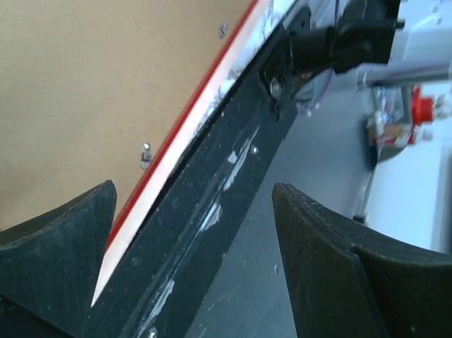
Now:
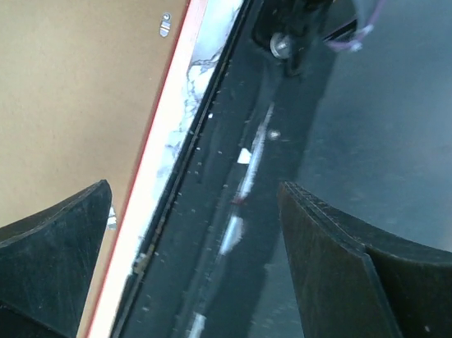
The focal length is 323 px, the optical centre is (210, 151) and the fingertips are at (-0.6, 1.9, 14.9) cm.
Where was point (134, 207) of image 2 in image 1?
[167, 158]
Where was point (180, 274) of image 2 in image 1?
[167, 236]
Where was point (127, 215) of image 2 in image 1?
[162, 161]
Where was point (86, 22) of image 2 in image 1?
out of view
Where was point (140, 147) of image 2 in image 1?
[183, 111]
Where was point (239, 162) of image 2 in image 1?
[229, 160]
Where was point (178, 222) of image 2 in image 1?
[179, 189]
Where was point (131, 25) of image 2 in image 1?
[204, 17]
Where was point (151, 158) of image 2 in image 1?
[191, 123]
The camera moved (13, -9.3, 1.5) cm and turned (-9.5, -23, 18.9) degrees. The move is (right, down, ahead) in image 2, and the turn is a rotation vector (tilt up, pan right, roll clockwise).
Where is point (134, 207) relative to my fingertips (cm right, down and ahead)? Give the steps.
Same point in image 1: (167, 158)
Lens distortion: small
With the camera's turn undone = (167, 158) rotated by (9.5, 23, -18.9) degrees = (293, 96)
Shift in x = 293 - 134 = 159 px
Pixels from centre = 293 - 210 = 83 px
Depth = (focal length · move right - pixels from centre · move ahead) / shift = (323 · 13 - 83 · 1.5) / 159 = (4199 - 124.5) / 159 = 4074.5 / 159 = 25.6 cm
Right of the camera = (x - centre x) · depth / focal length = (134 - 210) · 25.6 / 323 = -6.0 cm
Down from the camera = (y - centre y) · depth / focal length = (207 - 151) · 25.6 / 323 = 4.4 cm
From the fingertips = (right, down, depth) - fingertips = (-6.0, 4.4, 25.6) - (-0.6, 1.9, 14.9) = (-5.4, 2.5, 10.7) cm
Would the fingertips close on that exact spot? no
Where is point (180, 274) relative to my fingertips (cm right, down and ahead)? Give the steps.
Same point in image 1: (167, 236)
Lens distortion: small
With the camera's turn undone = (167, 236) rotated by (9.5, 23, -18.9) degrees = (318, 171)
Shift in x = 318 - 180 = 138 px
Pixels from centre = 318 - 210 = 108 px
Depth = (focal length · move right - pixels from centre · move ahead) / shift = (323 · 13 - 108 · 1.5) / 138 = (4199 - 162) / 138 = 4037 / 138 = 29.3 cm
Right of the camera = (x - centre x) · depth / focal length = (180 - 210) · 29.3 / 323 = -2.7 cm
Down from the camera = (y - centre y) · depth / focal length = (274 - 151) · 29.3 / 323 = 11.2 cm
From the fingertips = (right, down, depth) - fingertips = (-2.7, 11.2, 29.3) - (-0.6, 1.9, 14.9) = (-2.1, 9.3, 14.4) cm
Would the fingertips close on that exact spot? no
